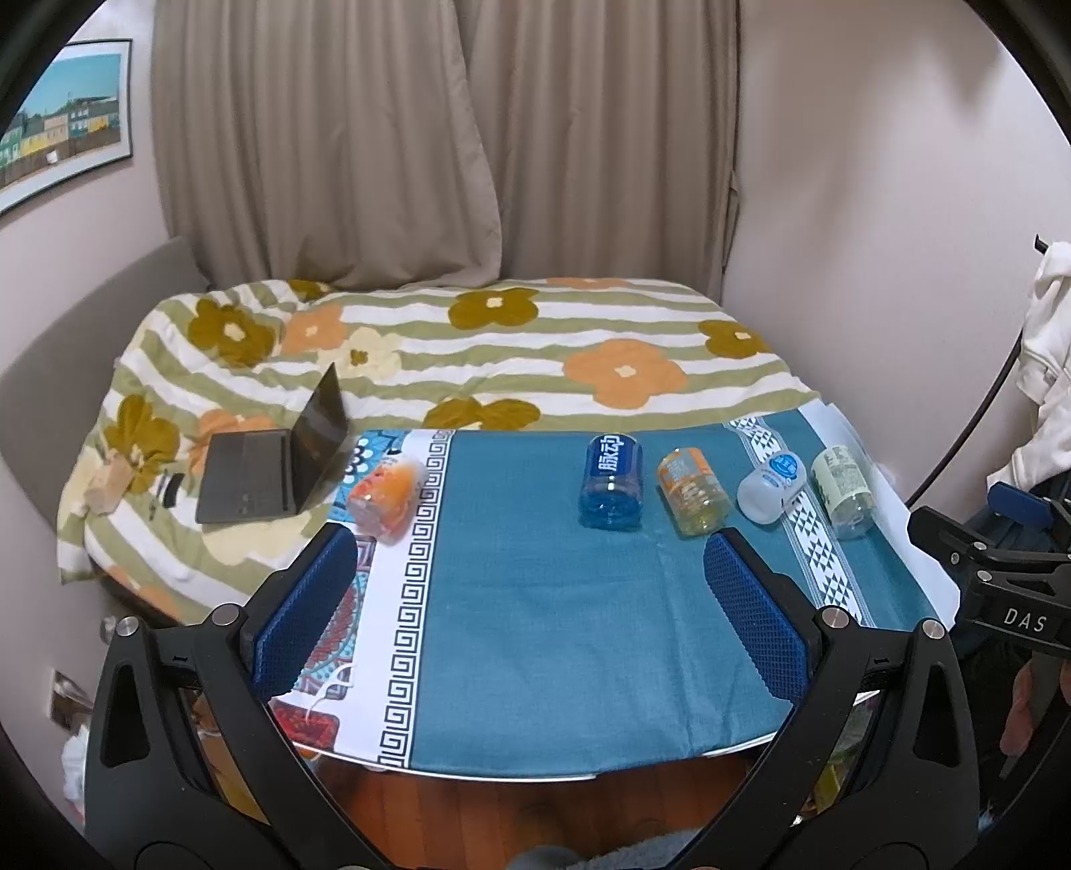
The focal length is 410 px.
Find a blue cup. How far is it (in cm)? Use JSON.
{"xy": [611, 481], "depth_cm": 38.5}
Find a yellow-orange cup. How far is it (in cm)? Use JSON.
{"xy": [691, 490], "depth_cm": 38.3}
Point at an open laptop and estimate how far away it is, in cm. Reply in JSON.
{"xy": [281, 461], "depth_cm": 74.3}
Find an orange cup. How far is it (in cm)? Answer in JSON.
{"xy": [387, 494], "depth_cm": 38.3}
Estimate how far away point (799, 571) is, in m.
0.35
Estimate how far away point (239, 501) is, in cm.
61.1
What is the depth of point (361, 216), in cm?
123.9
